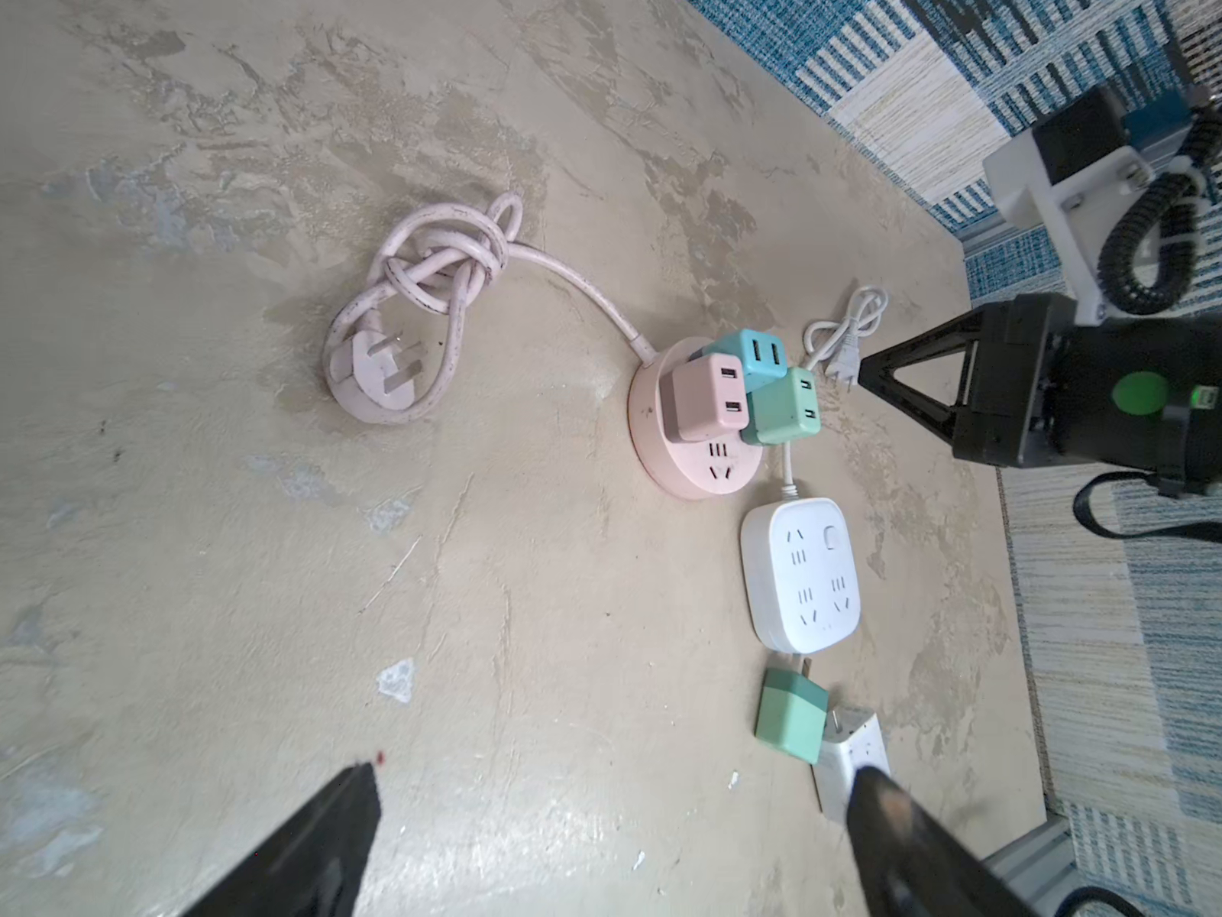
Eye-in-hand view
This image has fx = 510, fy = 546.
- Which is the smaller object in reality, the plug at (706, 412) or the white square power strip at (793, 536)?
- The plug.
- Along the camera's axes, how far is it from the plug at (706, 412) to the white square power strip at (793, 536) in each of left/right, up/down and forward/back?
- Right by 77 mm / down by 78 mm / forward by 87 mm.
